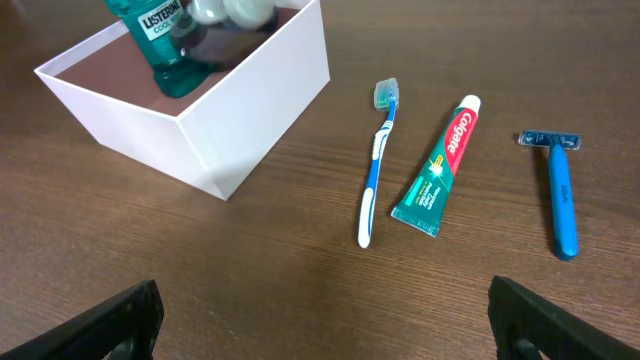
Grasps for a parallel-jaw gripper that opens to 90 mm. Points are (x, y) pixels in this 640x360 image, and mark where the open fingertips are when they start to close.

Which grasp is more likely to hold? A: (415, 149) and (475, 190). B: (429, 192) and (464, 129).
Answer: A

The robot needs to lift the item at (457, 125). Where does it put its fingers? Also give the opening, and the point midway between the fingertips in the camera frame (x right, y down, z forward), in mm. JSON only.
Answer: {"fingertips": [[420, 153], [473, 169]], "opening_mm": 44, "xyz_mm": [107, -15, 268]}

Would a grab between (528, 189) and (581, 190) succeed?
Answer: Yes

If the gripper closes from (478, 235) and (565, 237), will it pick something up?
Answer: No

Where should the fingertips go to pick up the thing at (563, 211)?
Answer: [[528, 187], [581, 189]]

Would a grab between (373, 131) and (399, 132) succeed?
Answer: Yes

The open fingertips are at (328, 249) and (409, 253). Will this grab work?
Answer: No

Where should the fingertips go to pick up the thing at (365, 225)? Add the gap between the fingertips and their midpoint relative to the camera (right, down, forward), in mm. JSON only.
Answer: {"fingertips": [[361, 153], [397, 154]], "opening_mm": 32, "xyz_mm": [55, -22, 287]}

